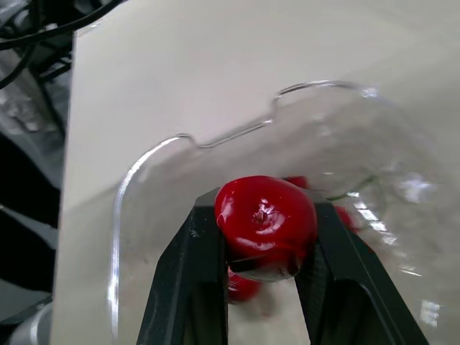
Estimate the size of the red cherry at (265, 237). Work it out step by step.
True span ≈ 2.6 cm
Edge pixels: (265, 176), (265, 279)
Span in pixels = 279 - 176 = 103 px
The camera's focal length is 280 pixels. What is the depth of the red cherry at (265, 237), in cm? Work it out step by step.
Depth = focal length · true span / span in pixels = 280 · 2.6 / 103 = 7.1 cm
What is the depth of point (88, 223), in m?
0.23
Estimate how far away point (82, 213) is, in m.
0.24
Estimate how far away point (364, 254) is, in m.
0.06
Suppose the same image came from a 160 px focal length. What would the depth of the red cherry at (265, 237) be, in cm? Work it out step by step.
Depth = focal length · true span / span in pixels = 160 · 2.6 / 103 = 4.0 cm
